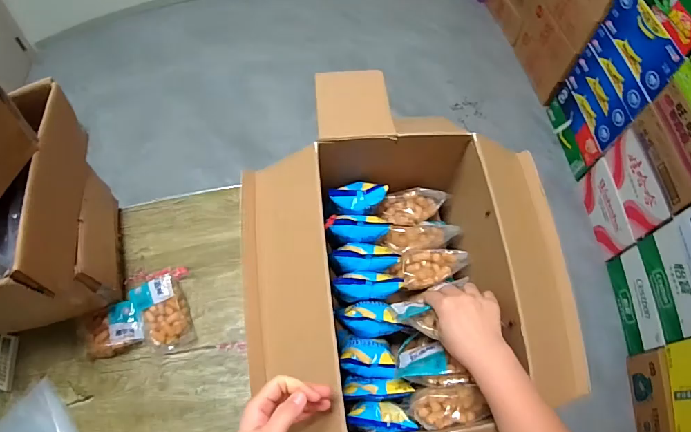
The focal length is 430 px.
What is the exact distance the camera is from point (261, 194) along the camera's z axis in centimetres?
61.3

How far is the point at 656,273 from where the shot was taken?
4.084 feet

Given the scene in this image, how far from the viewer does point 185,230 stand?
0.822m

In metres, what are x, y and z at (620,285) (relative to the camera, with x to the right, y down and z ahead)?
(1.111, 0.249, 1.441)

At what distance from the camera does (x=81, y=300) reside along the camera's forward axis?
0.602m

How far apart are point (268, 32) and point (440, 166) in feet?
5.041

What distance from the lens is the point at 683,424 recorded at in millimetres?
998

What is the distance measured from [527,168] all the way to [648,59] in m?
1.094

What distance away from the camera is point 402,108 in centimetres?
193.6

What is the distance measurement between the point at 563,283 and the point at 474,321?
188 mm

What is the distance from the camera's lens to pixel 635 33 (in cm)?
120.5

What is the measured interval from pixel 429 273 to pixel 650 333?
1.227 meters

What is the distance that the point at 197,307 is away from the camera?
2.481 feet

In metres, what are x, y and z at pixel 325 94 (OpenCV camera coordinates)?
(-0.031, -0.186, 0.627)

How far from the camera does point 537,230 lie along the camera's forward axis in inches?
22.93

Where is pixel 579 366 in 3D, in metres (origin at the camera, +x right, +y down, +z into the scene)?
(0.334, 0.206, 0.510)

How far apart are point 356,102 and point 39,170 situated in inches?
18.62

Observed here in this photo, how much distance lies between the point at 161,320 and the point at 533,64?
78.34 inches
